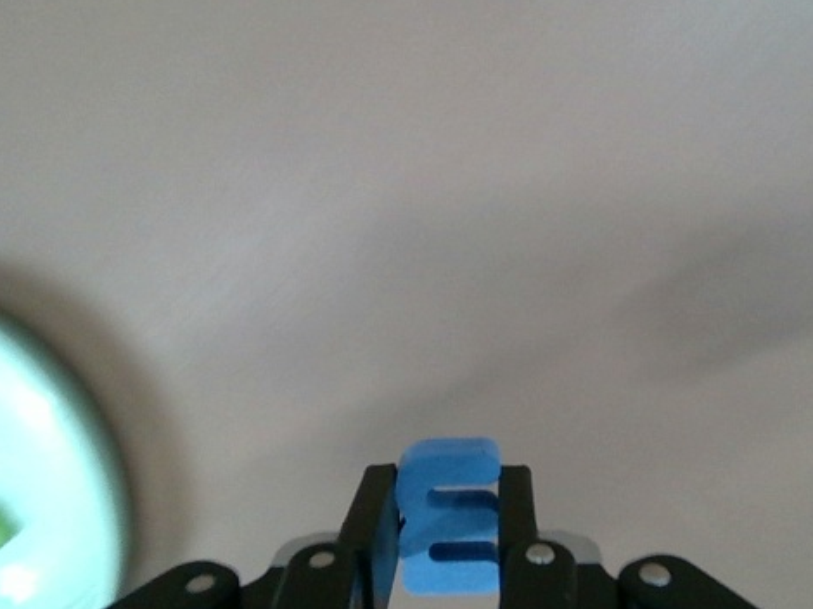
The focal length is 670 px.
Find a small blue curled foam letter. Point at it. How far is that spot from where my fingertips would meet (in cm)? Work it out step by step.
Where the fingertips would meet: pixel (447, 499), depth ≈ 16.4 cm
Small blue curled foam letter: pixel (447, 502), depth ≈ 14.9 cm
Ahead = object depth − fingertip depth = 14.9 − 16.4 = -1.5 cm
Right of the fingertips ≈ 0.1 cm
Down from the fingertips ≈ -0.5 cm
Distance = √(ahead² + right² + down²) = √((-1.5)² + 0.1² + (-0.5)²) = 1.6 cm
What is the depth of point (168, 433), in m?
0.293
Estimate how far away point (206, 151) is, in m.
0.261
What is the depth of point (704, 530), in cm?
25.0
